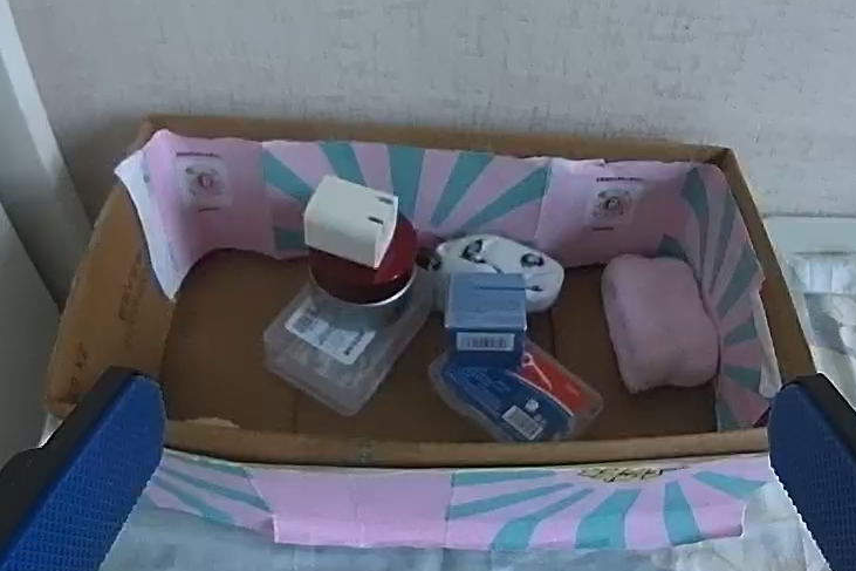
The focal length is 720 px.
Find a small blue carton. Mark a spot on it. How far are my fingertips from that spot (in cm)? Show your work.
Where the fingertips would meet: pixel (465, 403), depth ≈ 13.1 cm
Small blue carton: pixel (484, 313), depth ≈ 36.2 cm
Ahead = object depth - fingertip depth = 36.2 - 13.1 = 23.1 cm
Right of the fingertips ≈ 0.9 cm
Down from the fingertips ≈ 1.5 cm
Straight-line distance = √(ahead² + right² + down²) = √(23.1² + 0.9² + 1.5²) = 23.2 cm
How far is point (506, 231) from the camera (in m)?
0.419
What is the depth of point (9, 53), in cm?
32.4
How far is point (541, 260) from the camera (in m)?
0.412
